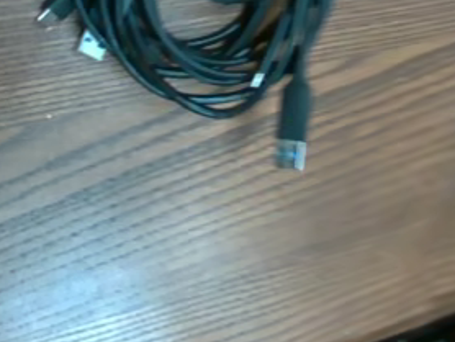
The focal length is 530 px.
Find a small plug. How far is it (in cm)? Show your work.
Pixel: (292, 135)
Opposite edges: (289, 167), (298, 77)
Size in pixels = √((298 − 289)² + (167 − 77)²) = 90 px
Physical size ≈ 4.1 cm
Depth = focal length × physical size / size in pixels = 530 × 4.1 / 90 = 24.1 cm
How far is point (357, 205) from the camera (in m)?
0.33
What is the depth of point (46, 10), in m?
0.24
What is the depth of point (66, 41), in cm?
24.9
